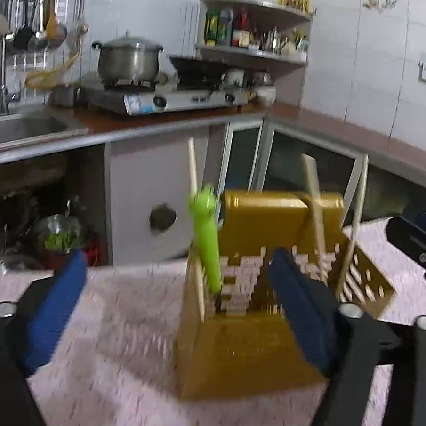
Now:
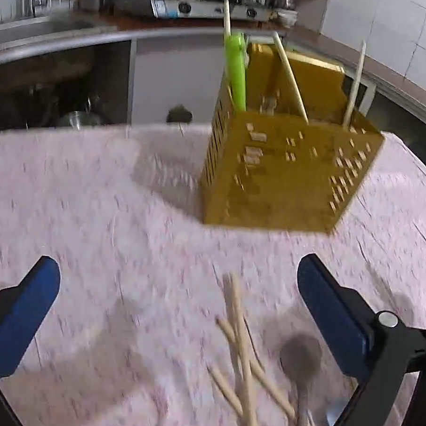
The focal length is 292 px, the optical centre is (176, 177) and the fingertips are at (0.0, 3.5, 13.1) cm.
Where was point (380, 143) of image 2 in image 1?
[393, 292]
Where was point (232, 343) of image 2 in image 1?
out of view
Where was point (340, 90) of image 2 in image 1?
[339, 228]
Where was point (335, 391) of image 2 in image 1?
out of view
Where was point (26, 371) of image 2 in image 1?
out of view
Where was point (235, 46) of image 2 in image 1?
[203, 211]
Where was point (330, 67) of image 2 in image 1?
[326, 204]
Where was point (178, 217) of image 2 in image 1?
[150, 396]
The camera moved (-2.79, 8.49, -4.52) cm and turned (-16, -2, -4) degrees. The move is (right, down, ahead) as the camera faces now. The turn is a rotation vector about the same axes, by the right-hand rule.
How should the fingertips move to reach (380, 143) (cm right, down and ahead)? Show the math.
Match in image 1: (393, 292)
Lens distortion: too large to triangulate
Depth by eye ≈ 21.9 cm
Right of the camera ≈ 18.8 cm
Down from the camera ≈ -3.2 cm
From the fingertips = (right, down, depth) - fingertips = (18.8, -3.2, 21.9) - (0.0, 3.5, 13.1) = (18.8, -6.7, 8.8) cm
Would the fingertips close on that exact spot? no
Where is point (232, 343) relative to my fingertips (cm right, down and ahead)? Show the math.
Match in image 1: out of view, so can't triangulate
Depth by eye ≈ 19.6 cm
Right of the camera ≈ 4.4 cm
Down from the camera ≈ 12.8 cm
From the fingertips = (right, down, depth) - fingertips = (4.4, 12.8, 19.6) - (0.0, 3.5, 13.1) = (4.4, 9.3, 6.5) cm
Would the fingertips close on that exact spot? no
